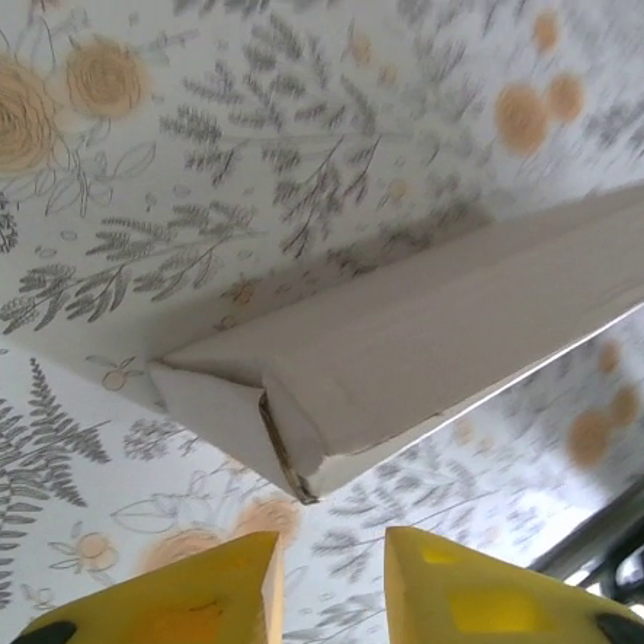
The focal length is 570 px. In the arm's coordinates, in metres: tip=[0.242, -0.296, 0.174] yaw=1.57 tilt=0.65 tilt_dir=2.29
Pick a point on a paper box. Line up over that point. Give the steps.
Paper box: pixel (314, 391)
Going straight down, the gripper lands at: (141, 424)
Error right in the image ~ 0.007 m
Error up in the image ~ 0.026 m
Image right, in the arm's axes = (cos(yaw), sin(yaw)) = (cos(1.57), sin(1.57)) = (0.001, 1.000)
Image up, in the arm's axes = (-sin(yaw), cos(yaw)) = (-1.000, 0.001)
Move = error right * image right + error up * image up = 0.007 * (0.001, 1.000) + 0.026 * (-1.000, 0.001) = (-0.026, 0.007) m
Target = tip + move = (0.242, -0.296) + (-0.026, 0.007) = (0.216, -0.289) m
Distance to move = sqrt((-0.026)**2 + 0.007**2) = 0.027 m
Already lined up (within 0.02 m)? 0.027 >= 0.02, so no
